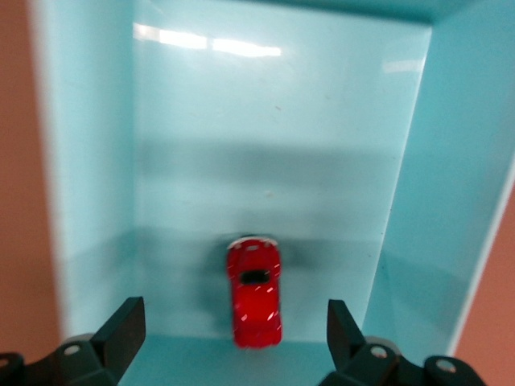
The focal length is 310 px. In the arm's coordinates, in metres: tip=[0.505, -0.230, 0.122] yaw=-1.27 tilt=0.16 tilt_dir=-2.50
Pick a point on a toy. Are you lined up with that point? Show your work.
Toy: pixel (253, 256)
Where the gripper would land: (238, 234)
Error right in the image ≈ 0.011 m
Error up in the image ≈ -0.011 m
Image right, in the arm's axes = (cos(yaw), sin(yaw)) = (cos(-1.27), sin(-1.27)) = (0.296, -0.955)
Image up, in the arm's axes = (-sin(yaw), cos(yaw)) = (0.955, 0.296)
Move = error right × image right + error up × image up = 0.011 × (0.296, -0.955) + (-0.011) × (0.955, 0.296) = (-0.007, -0.014) m
Goal = tip + move = (0.505, -0.230) + (-0.007, -0.014) = (0.498, -0.244) m
Distance to move = √((-0.007)² + (-0.014)²) = 0.016 m
Lined up (within 0.02 m)? 0.016 < 0.02, so yes
